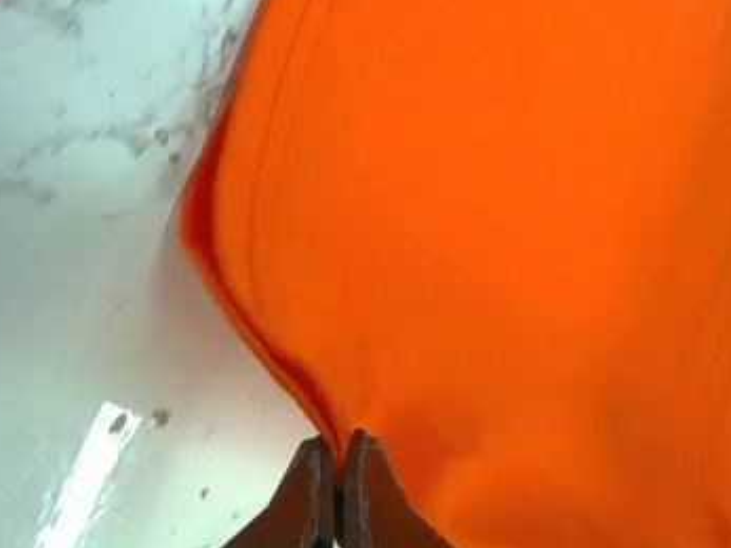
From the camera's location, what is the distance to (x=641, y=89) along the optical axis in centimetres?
33.5

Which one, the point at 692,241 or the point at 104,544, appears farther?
the point at 692,241

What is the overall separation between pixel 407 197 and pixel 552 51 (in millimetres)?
84

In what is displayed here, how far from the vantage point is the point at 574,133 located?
0.993ft

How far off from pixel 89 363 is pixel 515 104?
0.16m

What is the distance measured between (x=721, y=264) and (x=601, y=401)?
13.4 centimetres

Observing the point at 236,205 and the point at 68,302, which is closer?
the point at 68,302

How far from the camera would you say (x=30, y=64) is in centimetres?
15.6

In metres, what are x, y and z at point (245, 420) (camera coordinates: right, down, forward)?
(-0.032, 0.039, 0.215)

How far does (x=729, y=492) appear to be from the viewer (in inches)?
18.14

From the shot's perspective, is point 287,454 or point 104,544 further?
point 287,454

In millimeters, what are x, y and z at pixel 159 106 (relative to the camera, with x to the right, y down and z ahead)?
(-44, -35, 179)

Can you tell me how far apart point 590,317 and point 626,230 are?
0.04 metres

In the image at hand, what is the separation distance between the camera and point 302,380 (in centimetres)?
20.9

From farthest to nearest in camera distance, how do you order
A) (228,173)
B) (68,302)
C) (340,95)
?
1. (340,95)
2. (228,173)
3. (68,302)

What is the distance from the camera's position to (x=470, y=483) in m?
0.29

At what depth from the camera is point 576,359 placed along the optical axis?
0.33m

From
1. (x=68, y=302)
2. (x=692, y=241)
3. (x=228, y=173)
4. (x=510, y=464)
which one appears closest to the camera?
(x=68, y=302)

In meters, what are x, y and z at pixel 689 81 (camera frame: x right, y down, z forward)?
(0.139, -0.082, 0.366)

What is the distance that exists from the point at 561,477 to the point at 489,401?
6.9 centimetres

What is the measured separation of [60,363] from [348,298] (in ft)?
0.28

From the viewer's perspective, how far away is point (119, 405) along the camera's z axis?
0.18 metres

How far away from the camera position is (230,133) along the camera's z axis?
0.632ft
